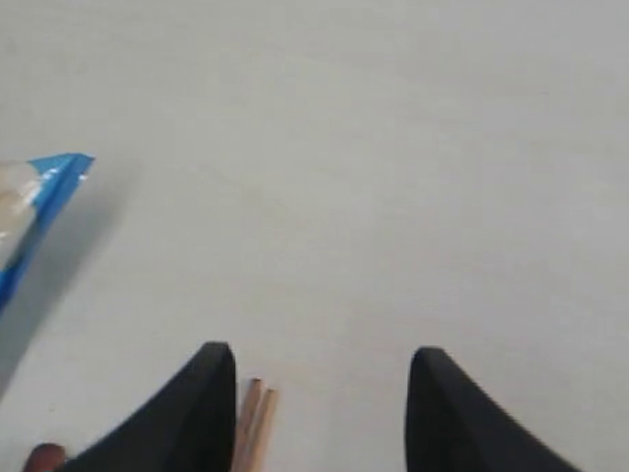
Operator: how far away is the spot at pixel (453,285) from the camera in this shot
Answer in inches.
Robot: 12.0
Operator: how far away is the spot at pixel (443,135) from the camera in this shot
Answer in inches.
Robot: 13.2
Operator: Which is farther out, the spot at pixel (387,324) or the spot at pixel (600,43)?
Robot: spot at pixel (600,43)
Operator: Which is nearer in depth, the spot at pixel (147,387) or the spot at pixel (545,291)?
Robot: spot at pixel (147,387)
